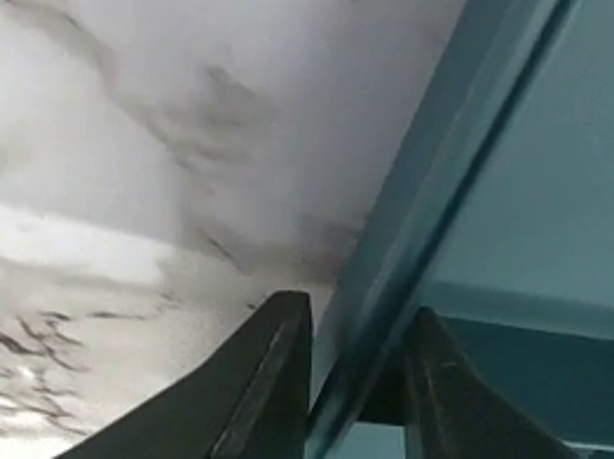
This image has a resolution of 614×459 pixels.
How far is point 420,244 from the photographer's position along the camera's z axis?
115mm

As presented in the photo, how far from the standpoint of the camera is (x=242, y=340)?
0.123 metres

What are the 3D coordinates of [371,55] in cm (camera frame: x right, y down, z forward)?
(0.9, -2.4, 12.7)

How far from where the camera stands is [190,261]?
6.09 inches

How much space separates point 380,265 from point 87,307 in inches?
2.46

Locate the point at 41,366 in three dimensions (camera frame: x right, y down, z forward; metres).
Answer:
(-0.048, 0.025, 0.172)

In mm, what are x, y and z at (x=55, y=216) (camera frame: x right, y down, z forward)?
(-39, -2, 146)

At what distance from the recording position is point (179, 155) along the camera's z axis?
0.139 m

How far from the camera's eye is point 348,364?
13.2 cm

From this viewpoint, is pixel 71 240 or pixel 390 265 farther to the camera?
pixel 71 240

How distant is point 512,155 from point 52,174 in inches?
2.74

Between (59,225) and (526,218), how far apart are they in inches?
2.96

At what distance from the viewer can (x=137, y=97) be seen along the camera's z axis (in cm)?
13.1

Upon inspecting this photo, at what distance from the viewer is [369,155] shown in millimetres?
140

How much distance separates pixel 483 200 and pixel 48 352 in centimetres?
8.3

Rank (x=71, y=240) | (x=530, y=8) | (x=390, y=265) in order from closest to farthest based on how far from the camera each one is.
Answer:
(x=530, y=8) → (x=390, y=265) → (x=71, y=240)

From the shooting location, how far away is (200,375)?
0.109m

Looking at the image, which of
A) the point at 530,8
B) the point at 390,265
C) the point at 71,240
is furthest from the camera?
the point at 71,240

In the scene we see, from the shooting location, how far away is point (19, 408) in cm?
18.2

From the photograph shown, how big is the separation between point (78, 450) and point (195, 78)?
0.059 meters

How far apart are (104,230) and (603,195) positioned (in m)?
0.081

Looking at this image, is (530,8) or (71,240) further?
(71,240)
